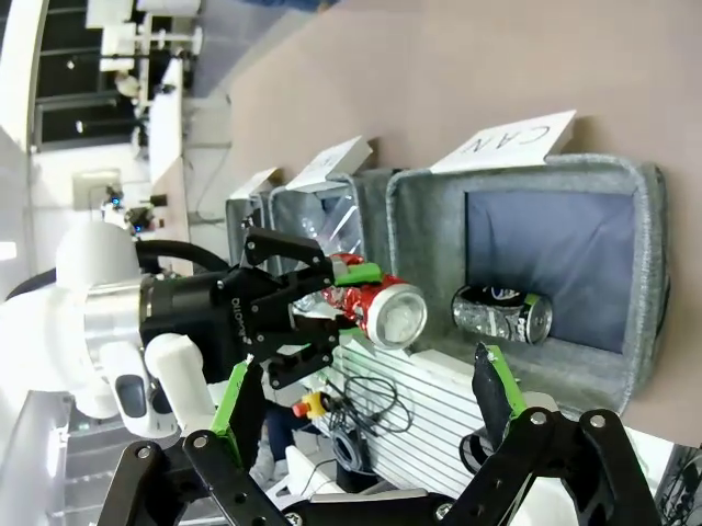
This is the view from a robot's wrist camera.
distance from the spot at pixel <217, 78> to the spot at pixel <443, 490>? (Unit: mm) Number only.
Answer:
3447
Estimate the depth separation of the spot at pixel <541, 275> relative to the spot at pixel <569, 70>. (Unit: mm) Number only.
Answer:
68
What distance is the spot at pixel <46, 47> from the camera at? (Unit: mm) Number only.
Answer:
2983
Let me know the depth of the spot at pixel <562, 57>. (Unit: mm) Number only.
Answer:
331
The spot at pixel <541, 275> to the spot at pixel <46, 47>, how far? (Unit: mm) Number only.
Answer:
5191
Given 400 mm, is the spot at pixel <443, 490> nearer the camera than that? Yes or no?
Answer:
no
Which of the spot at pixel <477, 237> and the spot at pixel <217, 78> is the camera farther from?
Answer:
spot at pixel <217, 78>
